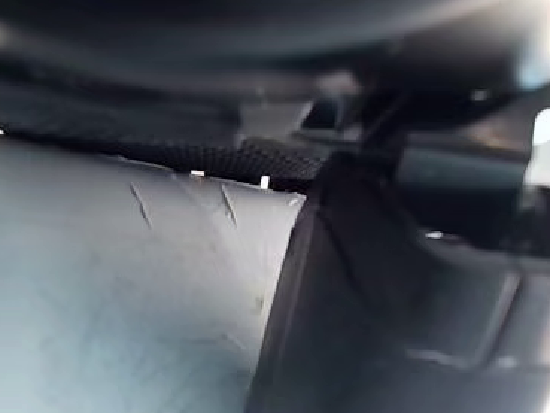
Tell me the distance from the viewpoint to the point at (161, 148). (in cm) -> I'd say 8.1 cm.
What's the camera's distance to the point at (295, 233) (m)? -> The point at (295, 233) sits about 0.065 m away.
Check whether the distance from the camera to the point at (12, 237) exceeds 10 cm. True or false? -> false
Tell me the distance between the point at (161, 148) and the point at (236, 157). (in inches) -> Roughly 0.5 in.
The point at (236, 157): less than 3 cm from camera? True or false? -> false
